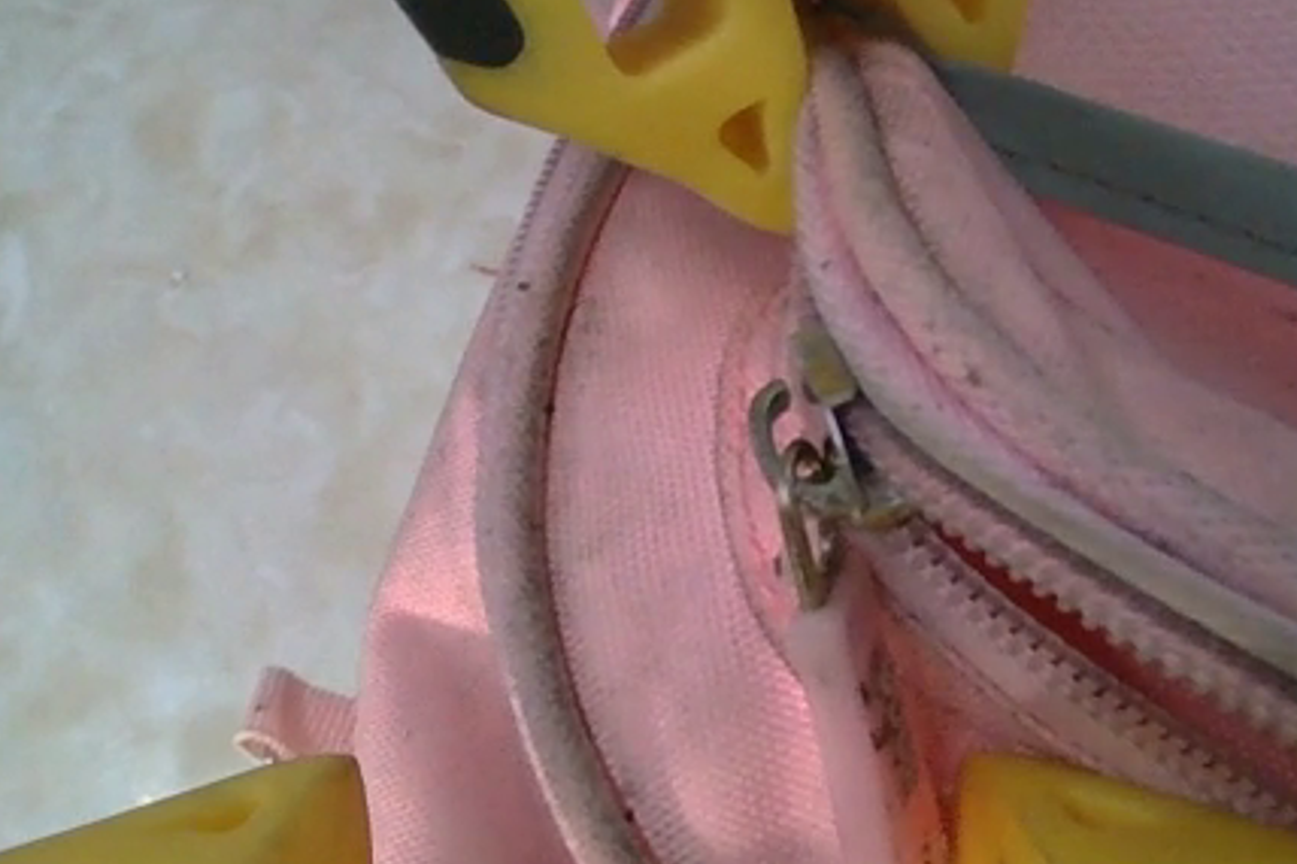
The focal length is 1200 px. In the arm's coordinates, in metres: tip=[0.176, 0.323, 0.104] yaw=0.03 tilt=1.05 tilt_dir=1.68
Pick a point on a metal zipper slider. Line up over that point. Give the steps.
Metal zipper slider: at (816, 480)
Spot straight below the gripper: (671, 824)
Error right in the picture ≈ 0.013 m
Error up in the picture ≈ 0.014 m
Picture right, in the arm's axes = (cos(yaw), sin(yaw)) = (cos(0.03), sin(0.03)) = (1.000, 0.030)
Picture up, in the arm's axes = (-sin(yaw), cos(yaw)) = (-0.030, 1.000)
Move = error right * picture right + error up * picture up = 0.013 * (1.000, 0.030) + 0.014 * (-0.030, 1.000) = (0.013, 0.014) m
New position = tip + move = (0.176, 0.323) + (0.013, 0.014) = (0.189, 0.337) m
Distance to move = sqrt(0.013^2 + 0.014^2) = 0.019 m
Lined up already (within 0.02 m)? 0.019 < 0.02, so yes
